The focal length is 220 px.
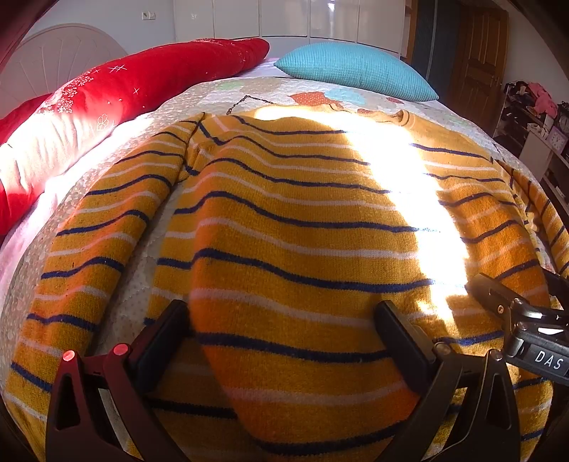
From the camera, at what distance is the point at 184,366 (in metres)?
0.08

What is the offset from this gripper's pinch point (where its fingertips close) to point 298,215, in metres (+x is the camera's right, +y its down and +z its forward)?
(0.011, -0.049, 0.010)

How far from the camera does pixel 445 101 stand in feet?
6.68

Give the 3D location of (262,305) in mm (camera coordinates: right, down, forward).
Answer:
(-8, 28, 88)

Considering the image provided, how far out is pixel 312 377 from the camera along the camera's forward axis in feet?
0.23

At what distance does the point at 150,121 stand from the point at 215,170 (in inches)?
11.17

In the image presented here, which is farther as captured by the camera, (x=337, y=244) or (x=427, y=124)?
(x=427, y=124)

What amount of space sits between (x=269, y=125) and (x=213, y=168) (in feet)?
0.36

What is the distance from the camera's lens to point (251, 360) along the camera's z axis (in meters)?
0.07

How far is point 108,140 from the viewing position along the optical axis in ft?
0.91

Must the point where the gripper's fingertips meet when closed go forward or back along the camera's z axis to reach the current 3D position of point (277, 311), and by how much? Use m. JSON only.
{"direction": "back", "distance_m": 0.042}

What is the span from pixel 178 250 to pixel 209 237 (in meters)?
0.03

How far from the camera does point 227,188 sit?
0.13 metres

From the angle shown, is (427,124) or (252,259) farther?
(427,124)

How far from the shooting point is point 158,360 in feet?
0.22

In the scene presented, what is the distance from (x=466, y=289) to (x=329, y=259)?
0.10 metres

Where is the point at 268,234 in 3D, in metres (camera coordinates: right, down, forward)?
(-0.008, -0.002, 0.121)

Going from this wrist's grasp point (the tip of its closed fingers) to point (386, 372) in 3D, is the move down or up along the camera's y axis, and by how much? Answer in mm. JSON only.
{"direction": "down", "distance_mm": 26}

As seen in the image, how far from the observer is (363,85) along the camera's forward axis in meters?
0.43

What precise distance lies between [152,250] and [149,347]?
0.08m

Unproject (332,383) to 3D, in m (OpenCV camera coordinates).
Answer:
(0.020, 0.059, 0.072)

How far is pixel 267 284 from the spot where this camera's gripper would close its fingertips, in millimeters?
36

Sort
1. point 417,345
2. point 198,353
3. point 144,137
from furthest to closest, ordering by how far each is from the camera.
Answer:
point 144,137 → point 198,353 → point 417,345

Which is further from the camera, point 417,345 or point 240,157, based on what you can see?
point 240,157

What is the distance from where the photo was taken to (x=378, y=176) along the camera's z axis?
17.3cm

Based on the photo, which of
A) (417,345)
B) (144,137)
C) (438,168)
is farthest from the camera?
(144,137)

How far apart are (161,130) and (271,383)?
26.3 cm
